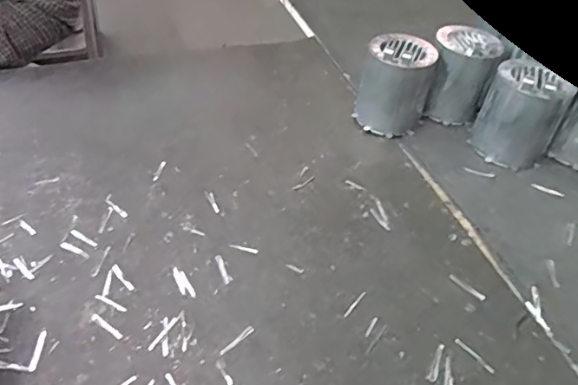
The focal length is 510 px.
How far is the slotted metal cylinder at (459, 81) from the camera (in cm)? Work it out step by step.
Endpoints: (472, 26), (457, 126)
Real size ≈ 14.1 cm
Apparent size = √((472 − 457)² + (126 − 26)²) = 101 px
Depth = focal length × real size ÷ apparent size = 510 × 14.1 ÷ 101 = 71.2 cm
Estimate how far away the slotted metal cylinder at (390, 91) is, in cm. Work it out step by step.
Endpoints: (408, 34), (382, 136)
Real size ≈ 14.6 cm
Apparent size = √((408 − 382)² + (136 − 34)²) = 105 px
Depth = focal length × real size ÷ apparent size = 510 × 14.6 ÷ 105 = 70.9 cm
